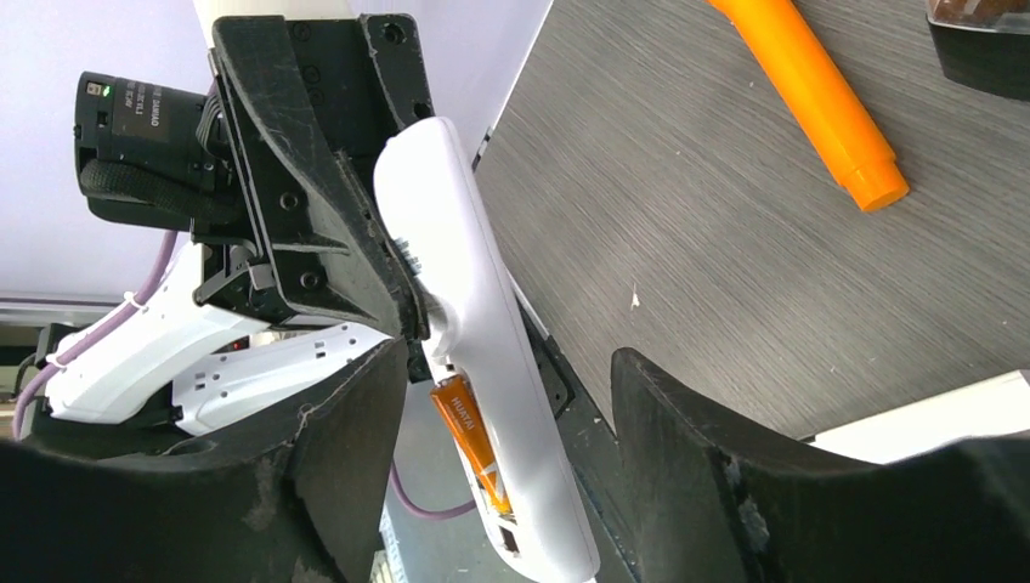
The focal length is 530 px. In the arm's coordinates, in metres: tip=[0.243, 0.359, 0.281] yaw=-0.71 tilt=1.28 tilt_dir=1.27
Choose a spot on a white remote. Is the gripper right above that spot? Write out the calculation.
White remote: at (450, 243)
Where the gripper would land: (507, 352)
Error right in the picture ≈ 0.000 m
Error up in the picture ≈ 0.029 m
Picture right, in the arm's axes = (cos(yaw), sin(yaw)) = (cos(-0.71), sin(-0.71)) = (0.758, -0.652)
Picture up, in the arm's axes = (-sin(yaw), cos(yaw)) = (0.652, 0.758)
Move = error right · picture right + error up · picture up = 0.000 · (0.758, -0.652) + 0.029 · (0.652, 0.758) = (0.019, 0.022) m
Target = tip + move = (0.243, 0.359) + (0.019, 0.022) = (0.262, 0.381) m
Distance to move = √(0.019² + 0.022²) = 0.029 m
Lined up (within 0.02 m)? 0.029 ≥ 0.02, so no
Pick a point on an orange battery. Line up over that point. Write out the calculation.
Orange battery: at (471, 447)
Where the gripper would land: (507, 352)
Error right in the picture ≈ -0.011 m
Error up in the picture ≈ -0.027 m
Picture right, in the arm's axes = (cos(yaw), sin(yaw)) = (cos(-0.71), sin(-0.71)) = (0.758, -0.652)
Picture up, in the arm's axes = (-sin(yaw), cos(yaw)) = (0.652, 0.758)
Move = error right · picture right + error up · picture up = -0.011 · (0.758, -0.652) + (-0.027) · (0.652, 0.758) = (-0.026, -0.013) m
Target = tip + move = (0.243, 0.359) + (-0.026, -0.013) = (0.217, 0.346) m
Distance to move = √((-0.026)² + (-0.013)²) = 0.029 m
Already lined up (within 0.02 m)? 0.029 ≥ 0.02, so no
